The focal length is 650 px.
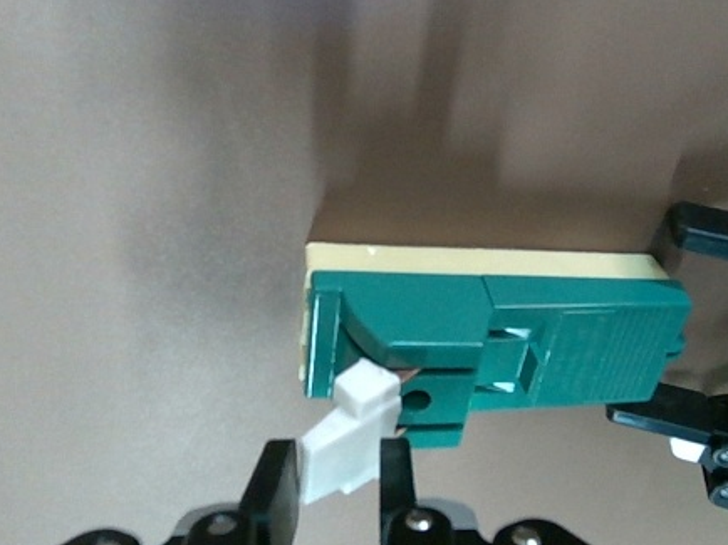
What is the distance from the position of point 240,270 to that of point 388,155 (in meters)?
0.060

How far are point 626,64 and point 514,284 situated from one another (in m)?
0.072

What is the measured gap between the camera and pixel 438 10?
16.8 cm

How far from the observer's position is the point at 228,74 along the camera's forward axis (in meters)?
0.172

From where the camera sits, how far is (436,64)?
17.6 cm

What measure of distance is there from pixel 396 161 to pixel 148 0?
79 mm

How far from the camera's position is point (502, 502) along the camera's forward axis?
0.945ft

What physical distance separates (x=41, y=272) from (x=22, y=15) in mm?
76

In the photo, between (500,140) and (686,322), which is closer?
(500,140)

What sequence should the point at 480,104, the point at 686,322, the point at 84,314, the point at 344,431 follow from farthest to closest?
the point at 686,322 → the point at 84,314 → the point at 480,104 → the point at 344,431

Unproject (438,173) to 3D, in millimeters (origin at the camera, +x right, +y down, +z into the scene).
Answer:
(23, -30, 194)

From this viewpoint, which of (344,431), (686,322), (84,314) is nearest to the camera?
(344,431)

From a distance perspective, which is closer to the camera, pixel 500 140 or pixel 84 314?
pixel 500 140

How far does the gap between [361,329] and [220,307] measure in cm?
5.8

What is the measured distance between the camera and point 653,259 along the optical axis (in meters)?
0.214

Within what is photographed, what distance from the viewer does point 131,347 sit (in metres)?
0.220

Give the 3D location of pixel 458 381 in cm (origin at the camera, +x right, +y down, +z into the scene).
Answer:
(2.7, 3.0, 18.2)

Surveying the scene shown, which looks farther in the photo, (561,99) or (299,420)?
(299,420)

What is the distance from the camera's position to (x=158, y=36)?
0.165 m

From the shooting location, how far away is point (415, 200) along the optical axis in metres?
0.199

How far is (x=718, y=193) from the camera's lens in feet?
0.682

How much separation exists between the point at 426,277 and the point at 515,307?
0.028 meters

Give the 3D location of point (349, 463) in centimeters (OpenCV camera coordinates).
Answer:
(-0.3, 4.8, 16.7)
